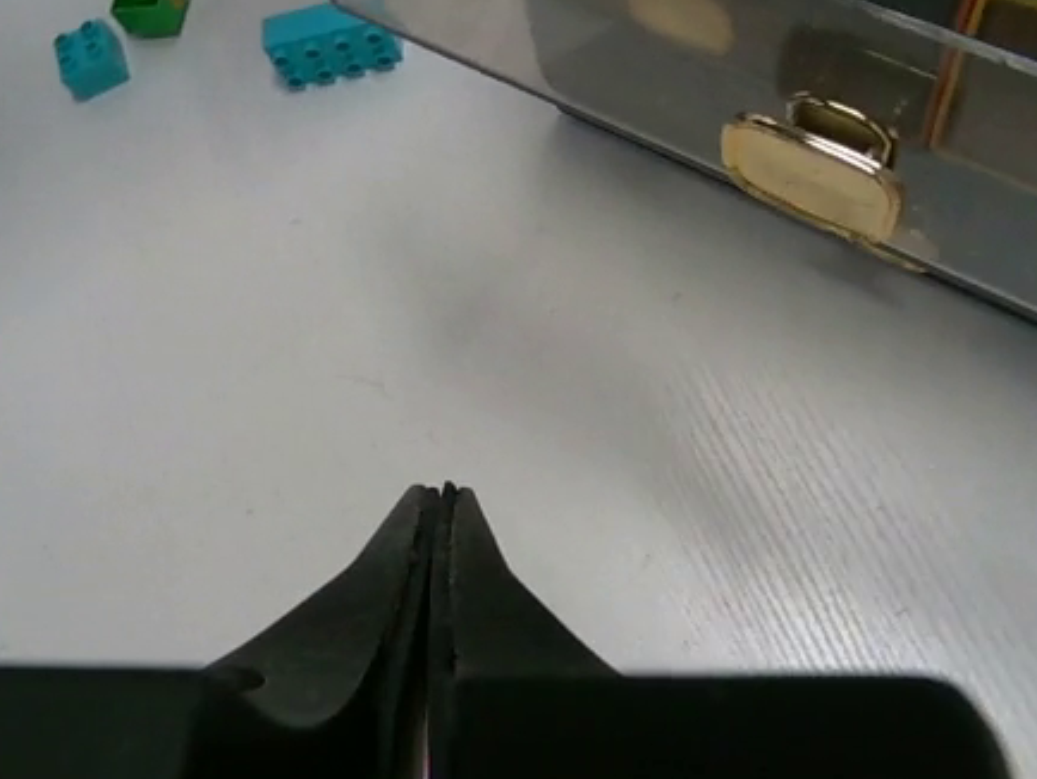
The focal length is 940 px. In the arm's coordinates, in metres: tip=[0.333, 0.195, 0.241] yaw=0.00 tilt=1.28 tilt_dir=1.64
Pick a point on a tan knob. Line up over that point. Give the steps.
Tan knob: pixel (815, 166)
Going straight down, the gripper lands at: (590, 672)
Error right in the image ~ 0.068 m
Error up in the image ~ 0.072 m
Image right, in the arm's axes = (cos(yaw), sin(yaw)) = (cos(0.00), sin(0.00)) = (1.000, 0.000)
Image up, in the arm's axes = (-sin(yaw), cos(yaw)) = (0.000, 1.000)
Move = error right * image right + error up * image up = 0.068 * (1.000, 0.000) + 0.072 * (0.000, 1.000) = (0.068, 0.072) m
New position = tip + move = (0.333, 0.195) + (0.068, 0.072) = (0.401, 0.267) m
Distance to move = sqrt(0.068**2 + 0.072**2) = 0.099 m
Lined up already (within 0.02 m)? 0.099 >= 0.02, so no
